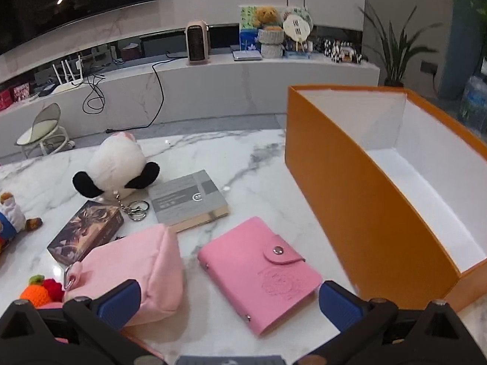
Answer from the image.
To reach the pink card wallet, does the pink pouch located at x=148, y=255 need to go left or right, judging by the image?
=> right
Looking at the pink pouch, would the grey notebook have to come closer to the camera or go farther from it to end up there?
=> closer
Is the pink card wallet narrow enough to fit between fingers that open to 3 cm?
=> No
